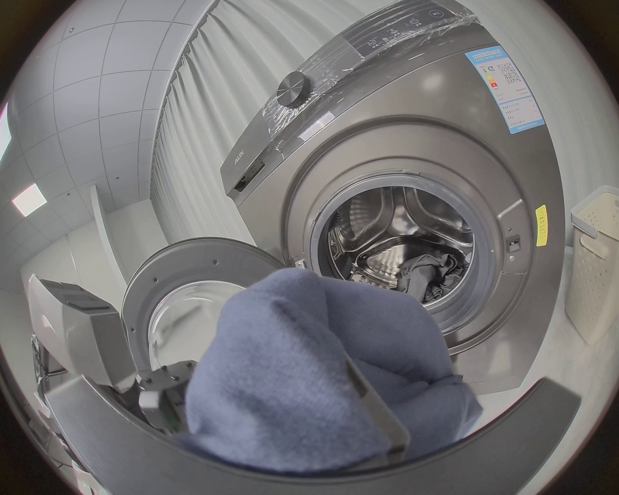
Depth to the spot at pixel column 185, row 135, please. The spot at pixel column 185, row 135 sits 138.9 cm from the camera.
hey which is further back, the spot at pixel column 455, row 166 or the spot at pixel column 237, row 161 Between the spot at pixel column 455, row 166 and the spot at pixel column 237, row 161, the more distant from the lens is the spot at pixel column 237, row 161.
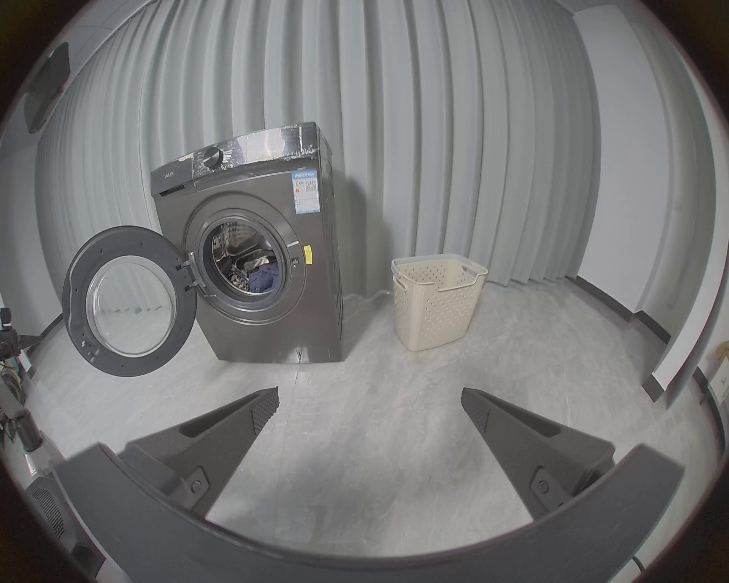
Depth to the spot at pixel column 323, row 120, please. The spot at pixel column 323, row 120 sits 75.5 cm from the camera.
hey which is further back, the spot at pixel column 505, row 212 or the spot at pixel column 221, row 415 Between the spot at pixel column 505, row 212 and the spot at pixel column 221, row 415, the more distant from the lens is the spot at pixel column 505, row 212.
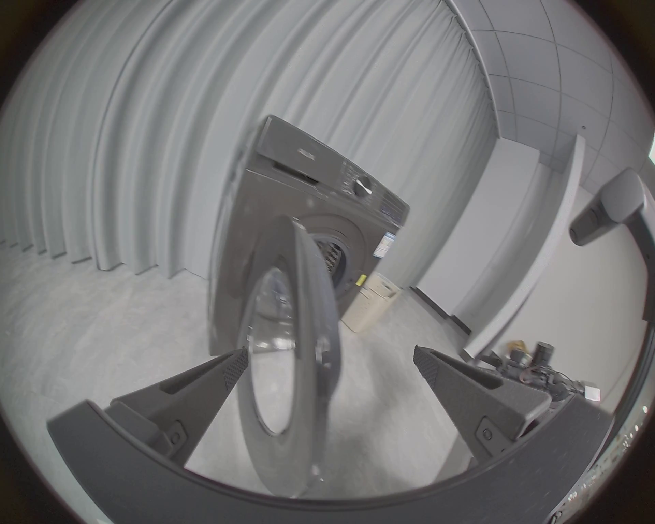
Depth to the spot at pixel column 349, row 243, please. The spot at pixel column 349, row 243 sits 61.1 cm from the camera.
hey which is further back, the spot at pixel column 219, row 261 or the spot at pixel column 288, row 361 Between the spot at pixel column 219, row 261 and the spot at pixel column 288, row 361, the more distant from the lens is the spot at pixel column 288, row 361.
